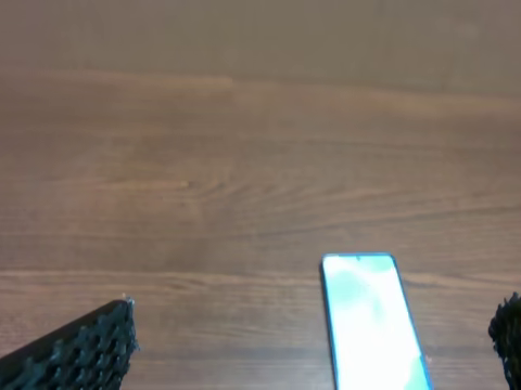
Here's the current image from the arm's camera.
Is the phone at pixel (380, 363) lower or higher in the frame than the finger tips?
Lower.

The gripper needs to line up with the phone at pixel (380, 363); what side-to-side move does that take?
6.2 cm right.

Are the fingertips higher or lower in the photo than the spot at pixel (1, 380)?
Higher.

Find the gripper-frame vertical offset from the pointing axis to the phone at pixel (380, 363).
17.7 cm down.

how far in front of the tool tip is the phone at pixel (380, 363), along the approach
12.6 cm.

